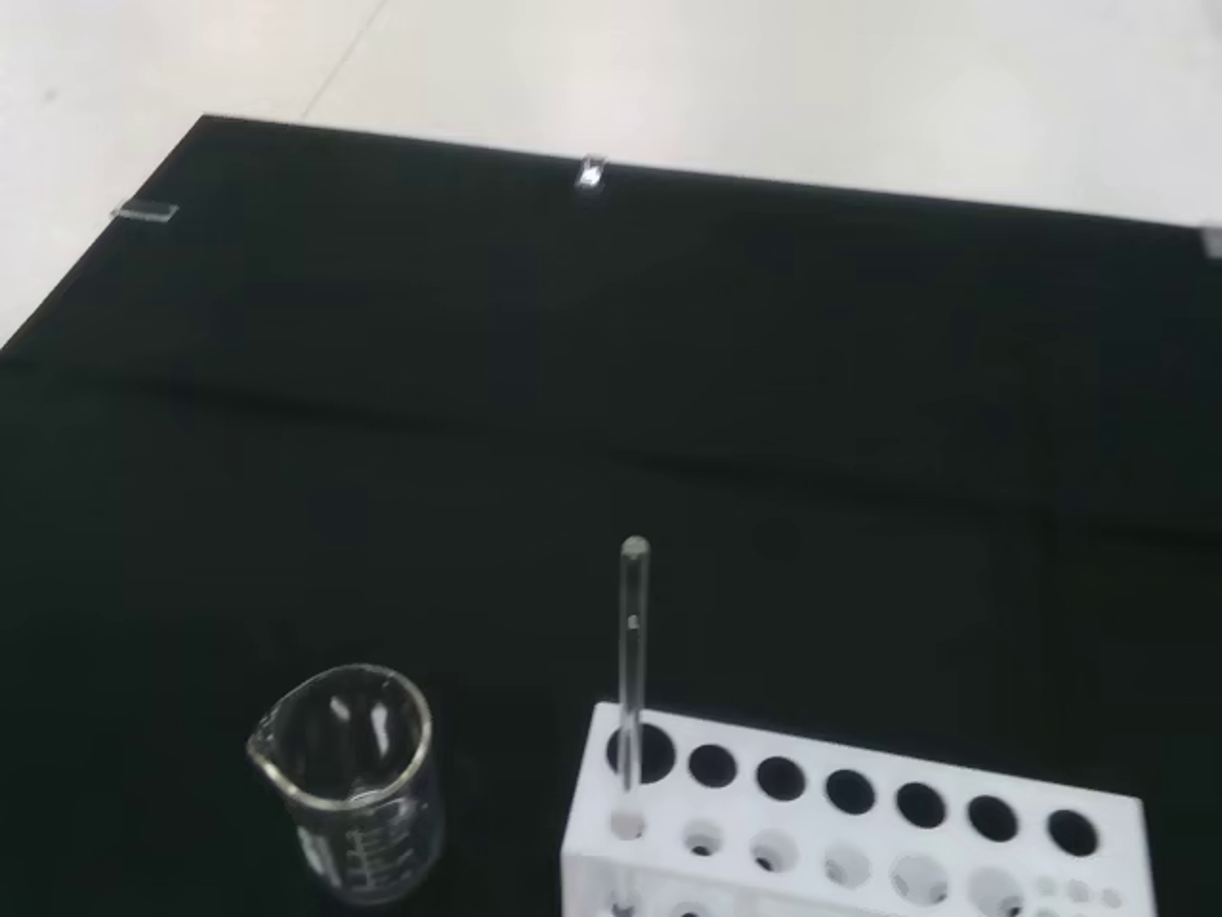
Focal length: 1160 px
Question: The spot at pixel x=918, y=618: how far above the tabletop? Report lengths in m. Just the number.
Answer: 0.000

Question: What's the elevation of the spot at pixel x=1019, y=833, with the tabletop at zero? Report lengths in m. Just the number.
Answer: 0.088

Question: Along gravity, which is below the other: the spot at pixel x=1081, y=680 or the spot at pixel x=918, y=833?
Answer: spot at pixel x=1081, y=680

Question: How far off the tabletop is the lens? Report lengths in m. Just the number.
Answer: 0.526

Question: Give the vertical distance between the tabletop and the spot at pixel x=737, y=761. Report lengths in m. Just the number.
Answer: 0.088

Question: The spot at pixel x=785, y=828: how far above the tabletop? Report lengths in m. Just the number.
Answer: 0.089

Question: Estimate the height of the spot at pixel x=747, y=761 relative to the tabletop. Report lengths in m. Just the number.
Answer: 0.088

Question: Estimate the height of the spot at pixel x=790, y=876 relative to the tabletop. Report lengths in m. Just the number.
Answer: 0.090

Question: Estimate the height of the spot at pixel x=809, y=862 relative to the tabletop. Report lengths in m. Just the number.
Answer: 0.090

